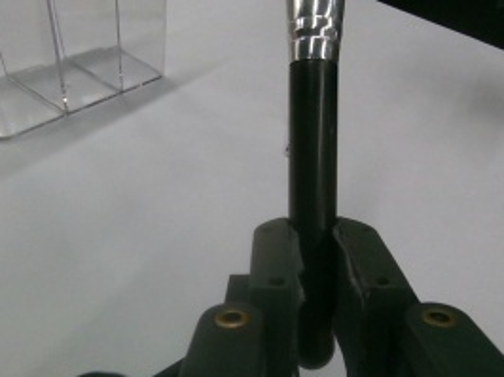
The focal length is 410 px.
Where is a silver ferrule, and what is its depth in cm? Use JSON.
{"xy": [313, 21], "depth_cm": 8.5}
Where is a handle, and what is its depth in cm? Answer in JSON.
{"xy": [313, 143], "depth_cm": 8.6}
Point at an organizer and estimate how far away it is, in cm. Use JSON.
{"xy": [42, 65], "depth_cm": 21.2}
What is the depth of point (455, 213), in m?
0.259
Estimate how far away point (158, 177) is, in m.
0.225
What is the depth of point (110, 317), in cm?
16.4
